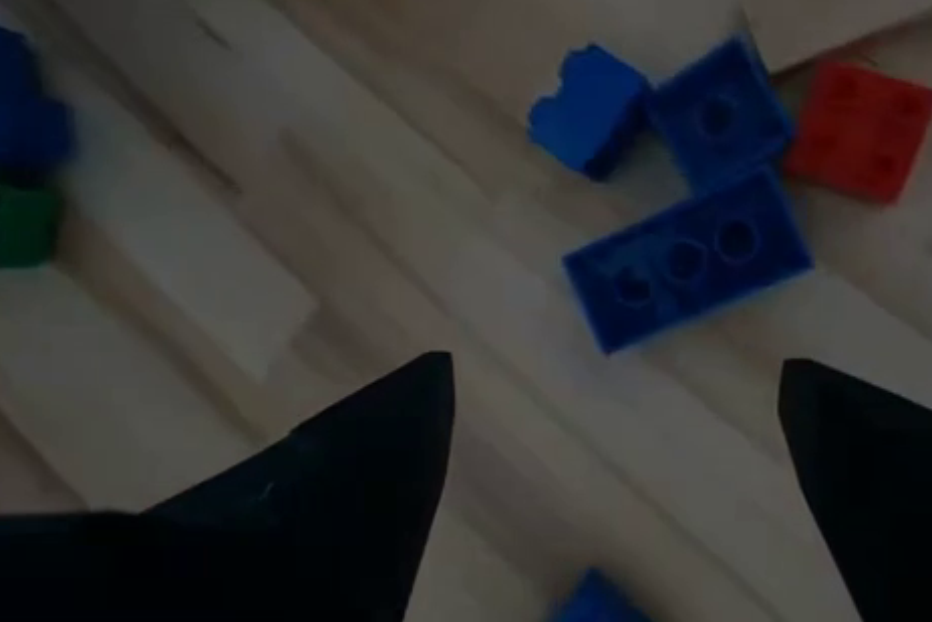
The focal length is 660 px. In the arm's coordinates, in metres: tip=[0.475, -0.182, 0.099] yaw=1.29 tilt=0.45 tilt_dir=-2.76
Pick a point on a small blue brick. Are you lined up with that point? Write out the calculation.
Small blue brick: at (715, 246)
Spot straight below the gripper: (678, 329)
Offset right in the image ≈ 0.010 m
Offset up in the image ≈ 0.024 m
Image right, in the arm's axes = (cos(yaw), sin(yaw)) = (cos(1.29), sin(1.29)) = (0.277, 0.961)
Image up, in the arm's axes = (-sin(yaw), cos(yaw)) = (-0.961, 0.277)
Move = offset right × image right + offset up × image up = 0.010 × (0.277, 0.961) + 0.024 × (-0.961, 0.277) = (-0.020, 0.016) m
Goal = tip + move = (0.475, -0.182) + (-0.020, 0.016) = (0.455, -0.166) m
Length of the move = √((-0.020)² + 0.016²) = 0.026 m
Lined up (within 0.02 m)? 0.026 ≥ 0.02, so no
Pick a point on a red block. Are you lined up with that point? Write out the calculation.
Red block: at (868, 111)
Spot straight below the gripper: (678, 329)
Offset right in the image ≈ 0.050 m
Offset up in the image ≈ 0.059 m
Image right, in the arm's axes = (cos(yaw), sin(yaw)) = (cos(1.29), sin(1.29)) = (0.277, 0.961)
Image up, in the arm's axes = (-sin(yaw), cos(yaw)) = (-0.961, 0.277)
Move = offset right × image right + offset up × image up = 0.050 × (0.277, 0.961) + 0.059 × (-0.961, 0.277) = (-0.043, 0.064) m
Goal = tip + move = (0.475, -0.182) + (-0.043, 0.064) = (0.432, -0.118) m
Length of the move = √((-0.043)² + 0.064²) = 0.077 m
Lined up (within 0.02 m)? 0.077 ≥ 0.02, so no
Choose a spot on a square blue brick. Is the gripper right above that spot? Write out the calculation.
Square blue brick: at (721, 119)
Spot straight below the gripper: (678, 329)
Offset right in the image ≈ 0.012 m
Offset up in the image ≈ 0.059 m
Image right, in the arm's axes = (cos(yaw), sin(yaw)) = (cos(1.29), sin(1.29)) = (0.277, 0.961)
Image up, in the arm's axes = (-sin(yaw), cos(yaw)) = (-0.961, 0.277)
Move = offset right × image right + offset up × image up = 0.012 × (0.277, 0.961) + 0.059 × (-0.961, 0.277) = (-0.053, 0.028) m
Goal = tip + move = (0.475, -0.182) + (-0.053, 0.028) = (0.422, -0.154) m
Length of the move = √((-0.053)² + 0.028²) = 0.060 m
Lined up (within 0.02 m)? 0.060 ≥ 0.02, so no
